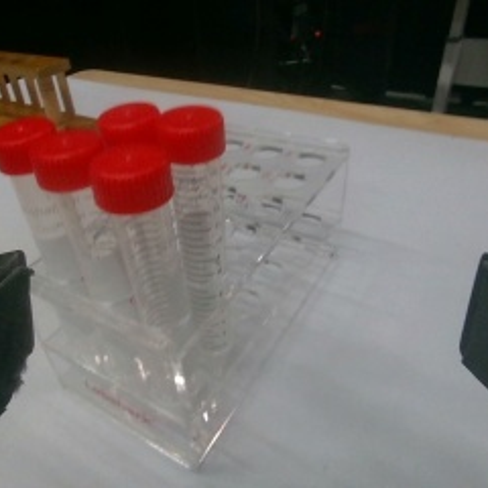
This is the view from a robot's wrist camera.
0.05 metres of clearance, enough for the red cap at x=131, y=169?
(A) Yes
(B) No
(A)

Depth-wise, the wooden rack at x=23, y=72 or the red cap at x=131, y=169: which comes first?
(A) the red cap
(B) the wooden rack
(A)

